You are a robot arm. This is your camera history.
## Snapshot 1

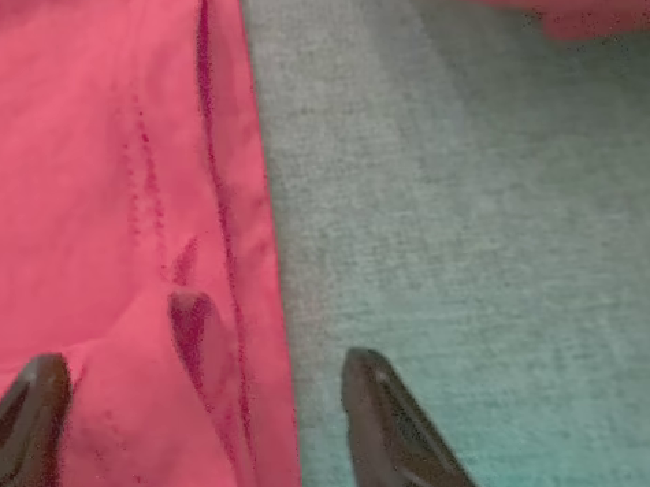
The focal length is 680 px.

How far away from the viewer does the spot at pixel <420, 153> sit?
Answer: 0.133 meters
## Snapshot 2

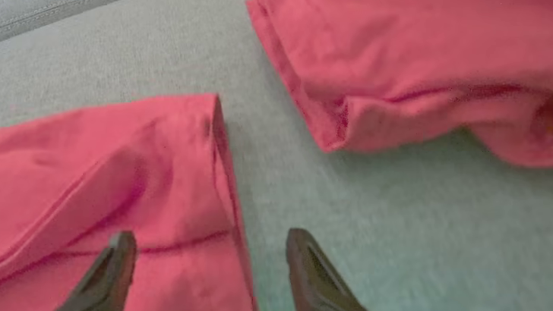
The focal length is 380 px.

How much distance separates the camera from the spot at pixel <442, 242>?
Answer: 0.138 meters
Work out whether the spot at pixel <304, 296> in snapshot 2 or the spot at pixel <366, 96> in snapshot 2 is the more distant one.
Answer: the spot at pixel <366, 96> in snapshot 2
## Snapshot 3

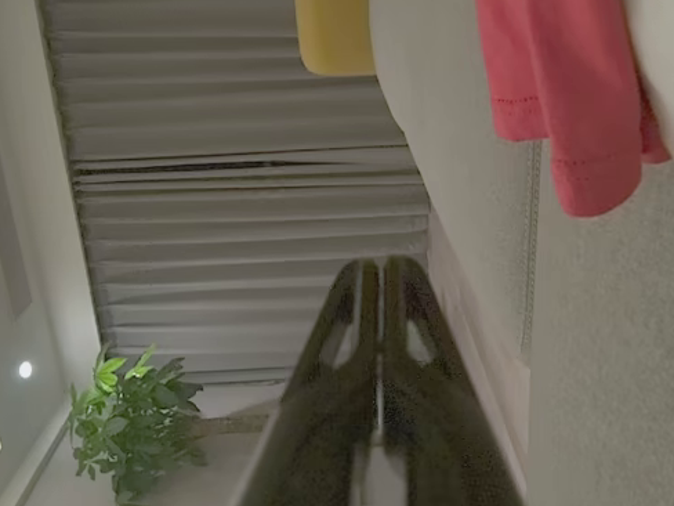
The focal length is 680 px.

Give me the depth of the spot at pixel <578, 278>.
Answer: 0.316 meters
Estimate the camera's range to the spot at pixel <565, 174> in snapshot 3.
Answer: 0.187 meters
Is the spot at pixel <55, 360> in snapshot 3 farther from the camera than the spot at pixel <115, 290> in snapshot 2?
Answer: yes
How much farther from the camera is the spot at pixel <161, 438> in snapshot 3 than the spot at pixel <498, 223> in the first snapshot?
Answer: 3.466 meters
